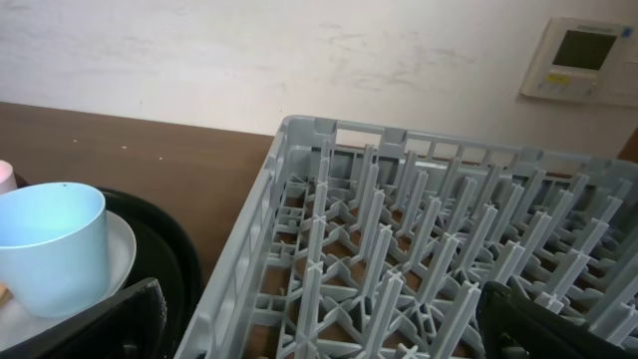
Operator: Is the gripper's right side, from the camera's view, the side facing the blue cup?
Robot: No
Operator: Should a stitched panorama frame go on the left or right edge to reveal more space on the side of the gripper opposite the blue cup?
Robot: Right
